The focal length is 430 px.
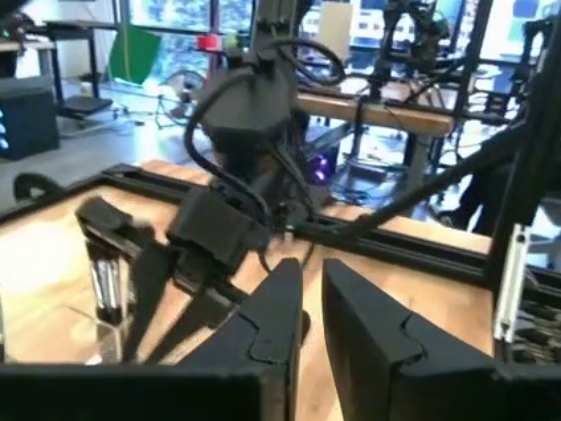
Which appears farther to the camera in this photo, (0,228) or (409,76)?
(409,76)

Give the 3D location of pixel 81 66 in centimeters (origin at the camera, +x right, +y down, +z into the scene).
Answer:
(-213.1, -153.6, 450.7)

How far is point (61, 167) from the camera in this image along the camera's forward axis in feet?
10.682

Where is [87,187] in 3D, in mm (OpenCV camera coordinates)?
(-378, -46, 832)

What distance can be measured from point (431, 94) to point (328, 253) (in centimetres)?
156.1

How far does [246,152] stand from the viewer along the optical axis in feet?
1.084

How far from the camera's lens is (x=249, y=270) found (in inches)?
24.57

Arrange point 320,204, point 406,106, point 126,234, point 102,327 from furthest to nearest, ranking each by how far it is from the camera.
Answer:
point 406,106
point 320,204
point 102,327
point 126,234

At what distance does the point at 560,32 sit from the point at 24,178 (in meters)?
0.848

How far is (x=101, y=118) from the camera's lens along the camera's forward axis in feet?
14.572

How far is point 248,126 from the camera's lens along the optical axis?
1.041ft

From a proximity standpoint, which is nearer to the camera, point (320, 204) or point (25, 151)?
point (320, 204)

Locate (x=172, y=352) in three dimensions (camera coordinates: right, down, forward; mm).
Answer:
(-78, 103, 309)

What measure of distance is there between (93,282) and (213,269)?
0.170 m

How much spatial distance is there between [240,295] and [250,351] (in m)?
0.263

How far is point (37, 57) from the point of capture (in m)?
3.760

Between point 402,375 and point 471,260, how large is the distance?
67.0 centimetres

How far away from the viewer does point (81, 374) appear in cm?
3.5

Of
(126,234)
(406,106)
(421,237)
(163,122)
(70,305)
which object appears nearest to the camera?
(126,234)

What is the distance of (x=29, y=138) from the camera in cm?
345.0

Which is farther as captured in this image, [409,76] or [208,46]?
[208,46]

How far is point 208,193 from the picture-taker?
31.1 centimetres

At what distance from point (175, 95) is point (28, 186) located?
4.014m
